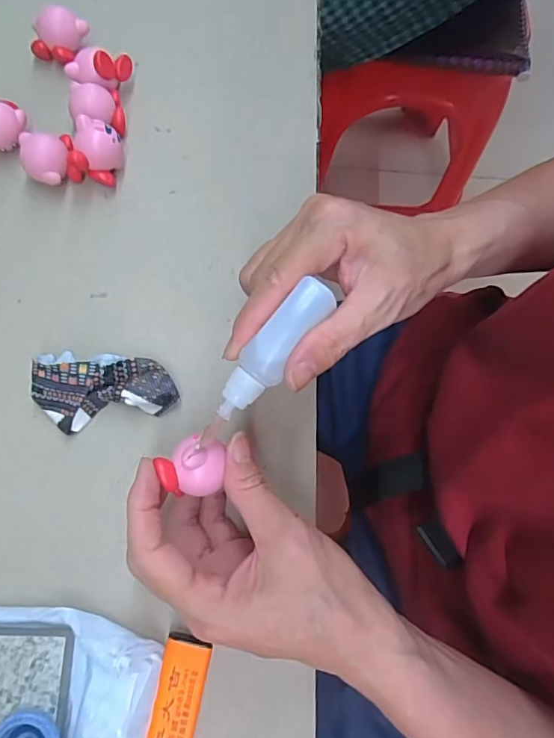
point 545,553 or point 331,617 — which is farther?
point 545,553

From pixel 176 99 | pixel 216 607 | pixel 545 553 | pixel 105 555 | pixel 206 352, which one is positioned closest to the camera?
pixel 216 607

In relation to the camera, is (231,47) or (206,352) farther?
(231,47)

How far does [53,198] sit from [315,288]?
205 millimetres

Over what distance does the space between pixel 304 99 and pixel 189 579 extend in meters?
0.32

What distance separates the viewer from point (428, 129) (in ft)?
4.02

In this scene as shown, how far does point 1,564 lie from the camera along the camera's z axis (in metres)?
0.27

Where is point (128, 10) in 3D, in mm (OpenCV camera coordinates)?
(-111, -269, 366)

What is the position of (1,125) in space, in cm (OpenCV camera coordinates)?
(-17.5, -15.5, 31.0)

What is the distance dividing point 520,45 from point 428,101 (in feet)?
0.43

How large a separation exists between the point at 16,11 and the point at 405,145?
982 mm

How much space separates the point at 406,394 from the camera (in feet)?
1.32

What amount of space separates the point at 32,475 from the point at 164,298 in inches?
5.03

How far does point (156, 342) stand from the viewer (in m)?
0.31

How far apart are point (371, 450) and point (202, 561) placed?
21.0cm

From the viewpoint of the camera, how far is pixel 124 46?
1.188ft

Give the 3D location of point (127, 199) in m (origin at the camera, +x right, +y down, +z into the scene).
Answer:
(-0.099, -0.113, 0.330)

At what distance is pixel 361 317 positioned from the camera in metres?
0.23

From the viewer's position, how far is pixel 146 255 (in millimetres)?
320

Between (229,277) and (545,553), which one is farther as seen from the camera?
(229,277)

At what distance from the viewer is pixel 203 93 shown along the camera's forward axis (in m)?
0.35

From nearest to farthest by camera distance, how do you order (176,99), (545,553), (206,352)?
(545,553) < (206,352) < (176,99)

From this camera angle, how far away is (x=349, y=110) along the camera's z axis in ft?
2.48
